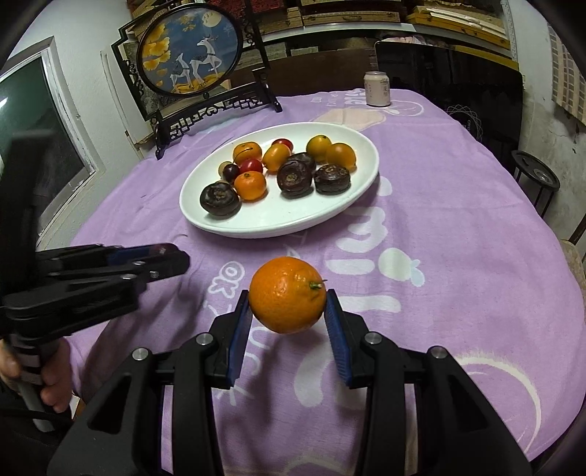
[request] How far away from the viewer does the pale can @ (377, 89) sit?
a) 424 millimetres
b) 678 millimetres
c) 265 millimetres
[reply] a
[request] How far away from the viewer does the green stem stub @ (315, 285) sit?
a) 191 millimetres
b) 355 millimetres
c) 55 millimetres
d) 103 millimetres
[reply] d
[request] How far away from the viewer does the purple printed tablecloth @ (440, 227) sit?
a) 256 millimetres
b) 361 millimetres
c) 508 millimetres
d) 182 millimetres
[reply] d
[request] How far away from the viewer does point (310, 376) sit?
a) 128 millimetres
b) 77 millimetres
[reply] a
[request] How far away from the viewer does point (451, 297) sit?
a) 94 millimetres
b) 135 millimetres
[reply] b
